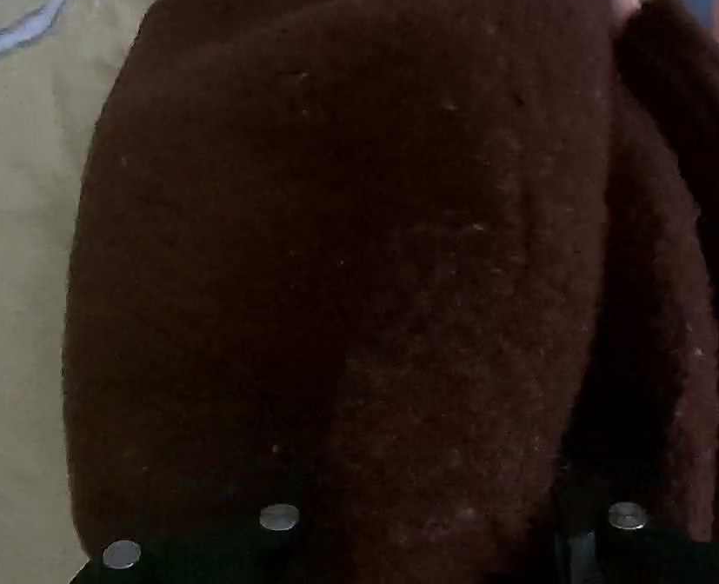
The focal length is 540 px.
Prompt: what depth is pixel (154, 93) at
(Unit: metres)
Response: 0.171 metres

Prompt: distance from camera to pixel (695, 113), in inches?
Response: 4.7 inches

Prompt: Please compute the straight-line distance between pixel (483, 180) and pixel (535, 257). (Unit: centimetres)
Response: 1.9 centimetres

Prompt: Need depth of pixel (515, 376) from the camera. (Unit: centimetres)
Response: 9.7 centimetres

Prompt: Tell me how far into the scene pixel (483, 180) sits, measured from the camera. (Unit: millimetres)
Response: 104 millimetres

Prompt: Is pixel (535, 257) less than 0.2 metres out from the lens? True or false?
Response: true

